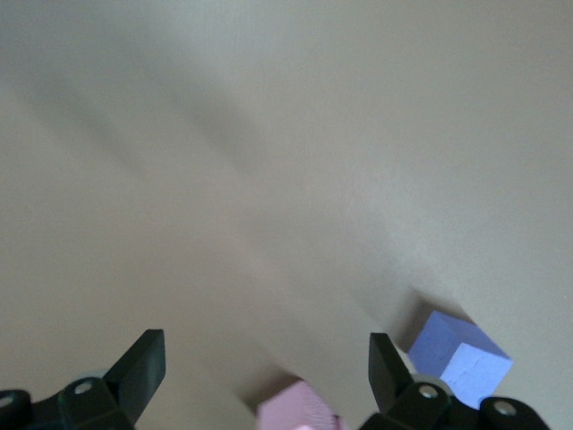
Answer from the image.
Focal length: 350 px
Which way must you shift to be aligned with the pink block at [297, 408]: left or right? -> Right.
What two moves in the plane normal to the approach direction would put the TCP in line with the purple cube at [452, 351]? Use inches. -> Right 6.4 inches, down 3.0 inches.
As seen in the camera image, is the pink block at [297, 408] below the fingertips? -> Yes.
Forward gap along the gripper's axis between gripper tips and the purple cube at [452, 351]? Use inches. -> 6.0 inches.
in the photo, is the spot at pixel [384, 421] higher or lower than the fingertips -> Lower.
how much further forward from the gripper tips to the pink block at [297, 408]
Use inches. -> 7.6 inches.
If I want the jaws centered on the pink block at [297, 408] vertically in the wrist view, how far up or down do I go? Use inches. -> Down 6.3 inches.
